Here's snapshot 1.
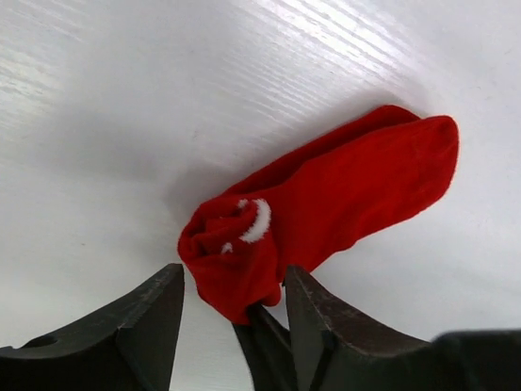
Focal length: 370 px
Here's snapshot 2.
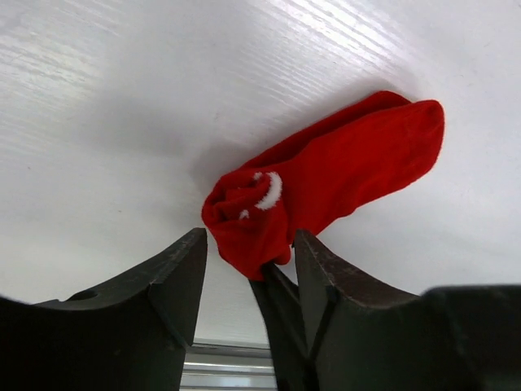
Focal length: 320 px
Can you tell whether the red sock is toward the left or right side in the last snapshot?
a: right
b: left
a
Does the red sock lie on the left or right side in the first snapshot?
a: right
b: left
a
